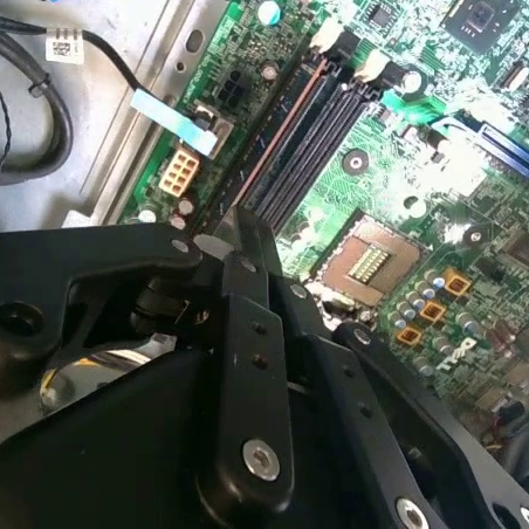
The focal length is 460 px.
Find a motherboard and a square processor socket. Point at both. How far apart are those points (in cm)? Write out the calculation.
Motherboard: pixel (405, 116), depth: about 19.7 cm
Square processor socket: pixel (368, 265), depth: about 23.1 cm
Difference across the image: about 6.5 cm
Depth difference = 23.1 - 19.7 = 3.4 cm
Straight-line distance = sqrt(difference across the image^2 + depth difference^2) = sqrt(6.5^2 + 3.4^2) = 7.3 cm
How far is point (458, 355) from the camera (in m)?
0.263
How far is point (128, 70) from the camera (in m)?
0.180
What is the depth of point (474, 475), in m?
0.082
